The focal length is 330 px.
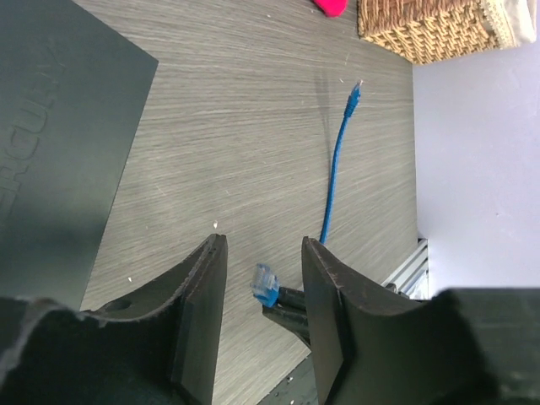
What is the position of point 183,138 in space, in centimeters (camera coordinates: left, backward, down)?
(6.6, -25.0, -4.9)

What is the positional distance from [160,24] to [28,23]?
0.095m

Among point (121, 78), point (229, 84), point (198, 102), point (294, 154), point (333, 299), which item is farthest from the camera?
point (294, 154)

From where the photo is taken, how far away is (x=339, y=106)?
1.386 ft

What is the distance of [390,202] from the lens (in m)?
0.562

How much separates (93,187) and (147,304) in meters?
0.131

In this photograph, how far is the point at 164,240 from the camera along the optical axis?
241mm

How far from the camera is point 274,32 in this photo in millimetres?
323

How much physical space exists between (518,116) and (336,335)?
0.668m

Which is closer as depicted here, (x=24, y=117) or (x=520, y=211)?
(x=24, y=117)

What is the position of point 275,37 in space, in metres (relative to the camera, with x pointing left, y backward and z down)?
(-0.005, -0.324, -0.164)

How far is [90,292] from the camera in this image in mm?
204

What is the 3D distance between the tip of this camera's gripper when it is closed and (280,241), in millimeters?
194

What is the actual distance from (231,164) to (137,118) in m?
0.102

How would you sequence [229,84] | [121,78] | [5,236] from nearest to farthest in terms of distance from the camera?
[5,236] < [121,78] < [229,84]

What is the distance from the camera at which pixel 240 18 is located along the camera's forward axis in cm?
28.9

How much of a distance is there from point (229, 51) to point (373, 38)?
27.1 centimetres

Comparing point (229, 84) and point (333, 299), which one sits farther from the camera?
point (229, 84)

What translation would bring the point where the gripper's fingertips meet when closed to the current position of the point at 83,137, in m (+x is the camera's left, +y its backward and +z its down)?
(0.097, -0.026, -0.054)

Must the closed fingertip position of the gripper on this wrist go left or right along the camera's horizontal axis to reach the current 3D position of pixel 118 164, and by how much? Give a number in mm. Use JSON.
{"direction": "left", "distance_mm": 84}

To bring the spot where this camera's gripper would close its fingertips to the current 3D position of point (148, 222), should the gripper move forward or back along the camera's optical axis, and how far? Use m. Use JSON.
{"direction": "forward", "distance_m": 0.082}

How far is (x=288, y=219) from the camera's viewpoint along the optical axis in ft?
1.149

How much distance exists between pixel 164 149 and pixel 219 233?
0.083 m

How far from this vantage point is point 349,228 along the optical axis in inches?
17.88

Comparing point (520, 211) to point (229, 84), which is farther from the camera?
point (520, 211)

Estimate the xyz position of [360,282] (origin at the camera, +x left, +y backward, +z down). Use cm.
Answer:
(-2.5, -9.1, 2.1)

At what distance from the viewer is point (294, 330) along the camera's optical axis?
197mm
